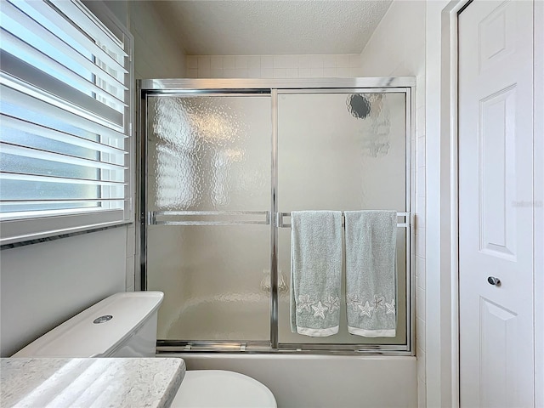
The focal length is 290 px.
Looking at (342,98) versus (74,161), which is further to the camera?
(342,98)

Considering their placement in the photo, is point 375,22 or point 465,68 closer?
point 465,68

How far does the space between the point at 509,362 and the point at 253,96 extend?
1.45 meters

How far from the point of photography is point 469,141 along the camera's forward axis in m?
1.13

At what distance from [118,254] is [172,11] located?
151cm

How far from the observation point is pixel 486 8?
103 centimetres

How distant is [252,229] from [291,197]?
0.84 ft

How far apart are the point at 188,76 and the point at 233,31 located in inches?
24.9

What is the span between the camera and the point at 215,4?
177 centimetres

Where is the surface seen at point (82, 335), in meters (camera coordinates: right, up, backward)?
(-0.56, -0.39, -0.88)

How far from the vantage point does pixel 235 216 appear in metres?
1.49

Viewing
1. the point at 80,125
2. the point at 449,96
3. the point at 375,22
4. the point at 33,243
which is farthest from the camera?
the point at 375,22

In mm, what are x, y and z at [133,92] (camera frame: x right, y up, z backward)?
(-661, 535, -1411)

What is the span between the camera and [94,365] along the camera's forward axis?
0.50m

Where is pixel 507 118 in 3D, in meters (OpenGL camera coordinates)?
(0.75, 0.27, -0.94)

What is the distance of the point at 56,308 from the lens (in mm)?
940

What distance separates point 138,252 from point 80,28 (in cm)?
97

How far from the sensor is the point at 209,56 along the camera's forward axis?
2.51 meters

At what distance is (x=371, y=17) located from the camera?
1.90 m

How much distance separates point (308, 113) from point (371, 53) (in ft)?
3.51

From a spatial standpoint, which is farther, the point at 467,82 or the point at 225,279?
the point at 225,279

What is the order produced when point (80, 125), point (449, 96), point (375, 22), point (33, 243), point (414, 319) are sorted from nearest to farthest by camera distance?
point (33, 243)
point (80, 125)
point (449, 96)
point (414, 319)
point (375, 22)

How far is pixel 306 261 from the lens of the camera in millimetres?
1405
